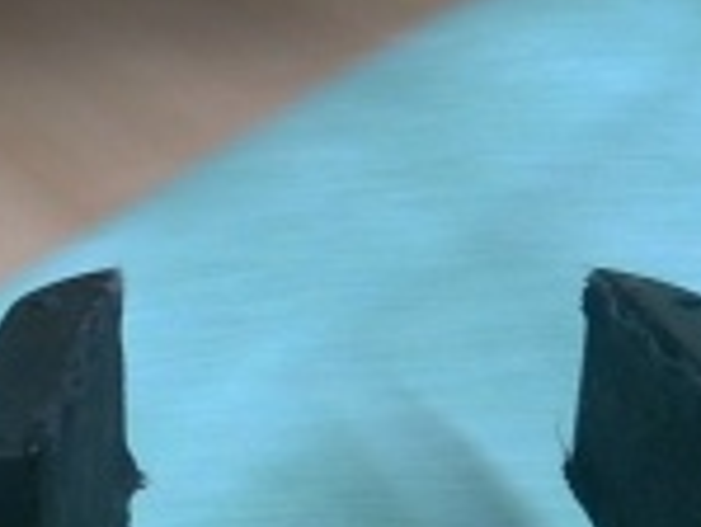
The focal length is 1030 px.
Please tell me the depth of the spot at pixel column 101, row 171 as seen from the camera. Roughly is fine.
~17 centimeters
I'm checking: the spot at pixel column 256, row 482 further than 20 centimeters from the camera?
no
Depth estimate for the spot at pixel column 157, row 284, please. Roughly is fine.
~16 centimeters
